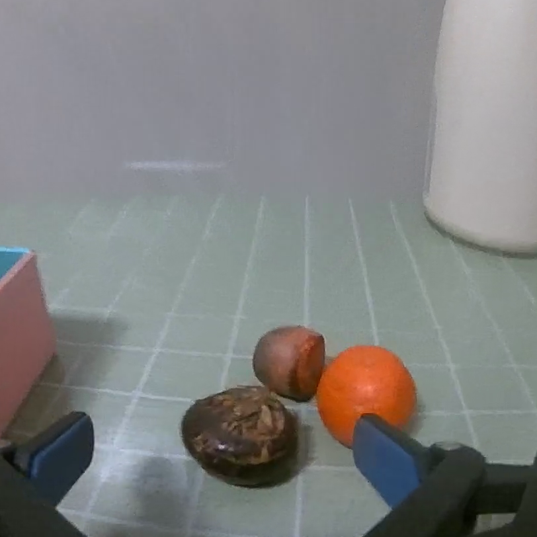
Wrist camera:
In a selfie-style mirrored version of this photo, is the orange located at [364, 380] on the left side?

yes

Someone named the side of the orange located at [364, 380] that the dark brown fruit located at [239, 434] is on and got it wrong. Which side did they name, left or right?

right

